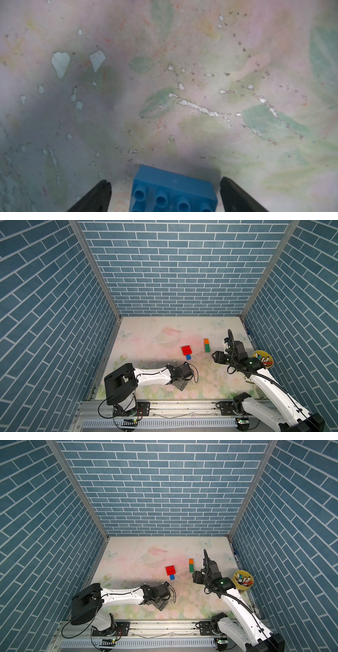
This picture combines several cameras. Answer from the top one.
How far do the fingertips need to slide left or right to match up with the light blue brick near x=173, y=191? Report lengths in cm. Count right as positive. 0.6
